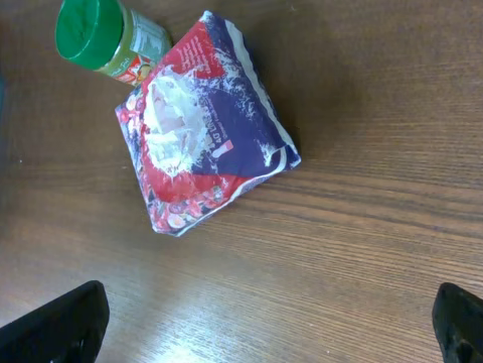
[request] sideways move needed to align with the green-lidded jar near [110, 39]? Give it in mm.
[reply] The left-right offset of the green-lidded jar near [110, 39] with respect to the end effector is 134 mm left.
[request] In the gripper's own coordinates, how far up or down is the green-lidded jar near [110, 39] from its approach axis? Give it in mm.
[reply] Looking through the wrist camera, the vertical separation between the gripper's forward line and the green-lidded jar near [110, 39] is 65 mm up.
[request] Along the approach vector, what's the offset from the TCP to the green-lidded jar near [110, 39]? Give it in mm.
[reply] Along the tool axis, the green-lidded jar near [110, 39] sits beyond the tool tip by 226 mm.
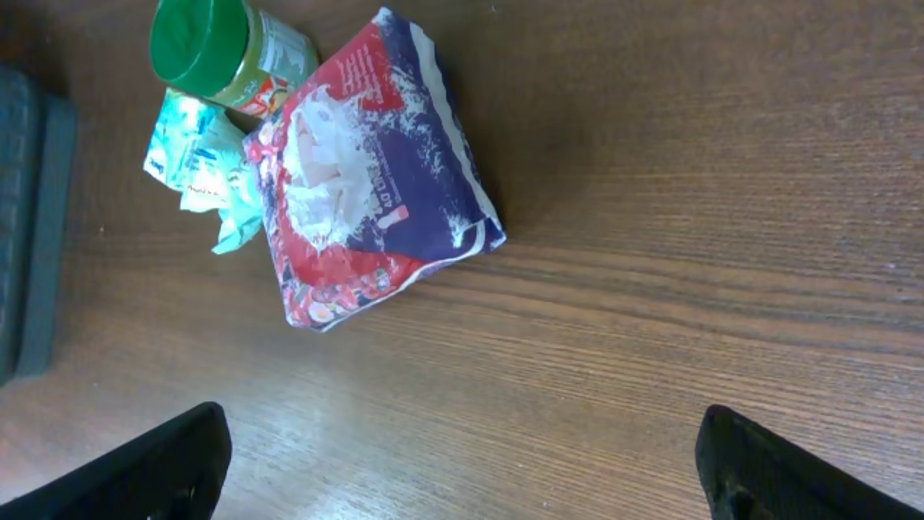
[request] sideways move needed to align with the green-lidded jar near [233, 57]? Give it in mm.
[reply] The left-right offset of the green-lidded jar near [233, 57] with respect to the end effector is 134 mm left.
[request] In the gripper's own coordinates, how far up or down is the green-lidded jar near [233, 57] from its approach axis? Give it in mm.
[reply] Looking through the wrist camera, the vertical separation between the gripper's forward line and the green-lidded jar near [233, 57] is 65 mm up.
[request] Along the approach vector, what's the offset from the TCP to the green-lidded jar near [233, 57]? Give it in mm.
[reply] Along the tool axis, the green-lidded jar near [233, 57] sits beyond the tool tip by 225 mm.
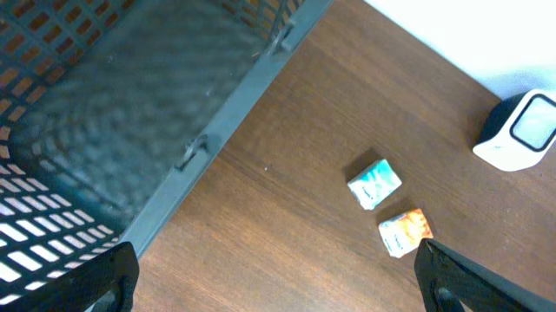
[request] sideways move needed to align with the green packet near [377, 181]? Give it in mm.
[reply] The left-right offset of the green packet near [377, 181] with respect to the end effector is 160 mm right.
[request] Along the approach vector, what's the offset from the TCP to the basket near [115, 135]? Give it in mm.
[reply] Along the tool axis, the basket near [115, 135] sits beyond the tool tip by 306 mm.
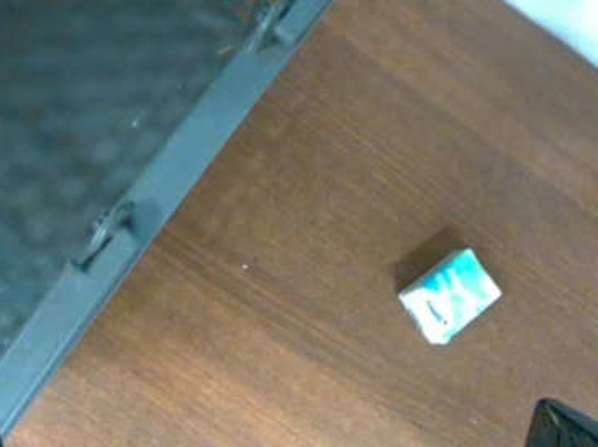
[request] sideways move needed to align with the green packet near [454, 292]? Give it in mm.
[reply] The left-right offset of the green packet near [454, 292] with respect to the end effector is 160 mm right.
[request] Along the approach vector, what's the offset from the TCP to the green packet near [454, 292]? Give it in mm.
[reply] Along the tool axis, the green packet near [454, 292] sits beyond the tool tip by 325 mm.
